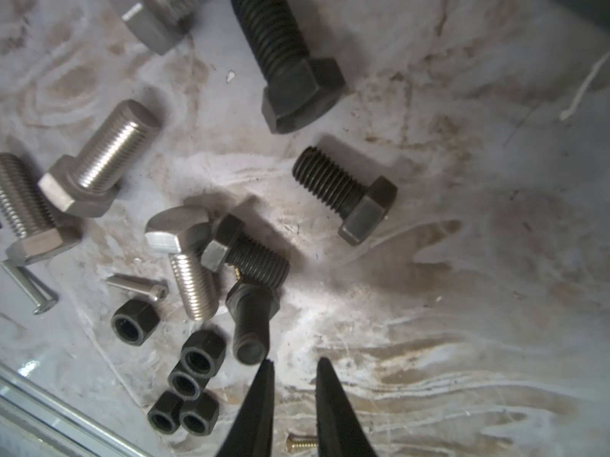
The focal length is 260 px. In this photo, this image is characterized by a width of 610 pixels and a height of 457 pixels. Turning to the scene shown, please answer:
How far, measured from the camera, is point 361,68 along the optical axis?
0.086 meters

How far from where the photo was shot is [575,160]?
0.274 feet

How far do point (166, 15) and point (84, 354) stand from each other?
8.08 inches

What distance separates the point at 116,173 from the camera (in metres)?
0.106

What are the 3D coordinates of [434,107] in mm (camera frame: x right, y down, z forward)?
(42, -37, 86)

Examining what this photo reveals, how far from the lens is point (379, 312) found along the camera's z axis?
0.116 metres

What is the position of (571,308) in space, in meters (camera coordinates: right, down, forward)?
(0.099, 0.028, 0.099)

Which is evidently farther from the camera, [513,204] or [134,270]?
[134,270]

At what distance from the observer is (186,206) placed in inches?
4.43

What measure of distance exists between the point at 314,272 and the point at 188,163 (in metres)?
0.071

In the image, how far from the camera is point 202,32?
9.1 centimetres

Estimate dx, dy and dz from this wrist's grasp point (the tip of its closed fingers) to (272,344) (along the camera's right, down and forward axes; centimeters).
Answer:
(-1.3, 0.7, 4.1)

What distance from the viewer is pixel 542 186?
88 mm

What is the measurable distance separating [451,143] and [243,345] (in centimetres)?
9.7

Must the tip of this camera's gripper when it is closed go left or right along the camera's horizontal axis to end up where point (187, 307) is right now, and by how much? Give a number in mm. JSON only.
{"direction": "left", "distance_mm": 51}

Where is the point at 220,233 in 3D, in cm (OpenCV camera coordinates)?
(-3.2, 0.2, 9.5)

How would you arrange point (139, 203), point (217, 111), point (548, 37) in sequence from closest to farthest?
point (548, 37) < point (217, 111) < point (139, 203)

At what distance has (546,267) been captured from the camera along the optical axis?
0.096 m

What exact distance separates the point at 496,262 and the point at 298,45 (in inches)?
3.91

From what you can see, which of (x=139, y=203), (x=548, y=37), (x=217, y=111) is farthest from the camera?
(x=139, y=203)

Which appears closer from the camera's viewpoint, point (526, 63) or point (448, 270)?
point (526, 63)

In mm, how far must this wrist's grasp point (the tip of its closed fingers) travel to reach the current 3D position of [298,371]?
49

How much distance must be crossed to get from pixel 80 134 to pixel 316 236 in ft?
0.384

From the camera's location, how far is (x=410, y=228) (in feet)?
0.330

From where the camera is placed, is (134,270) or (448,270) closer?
(448,270)

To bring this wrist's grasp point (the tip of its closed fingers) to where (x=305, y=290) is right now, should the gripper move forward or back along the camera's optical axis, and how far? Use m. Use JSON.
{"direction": "forward", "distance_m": 0.025}

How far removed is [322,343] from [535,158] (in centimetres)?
10.8
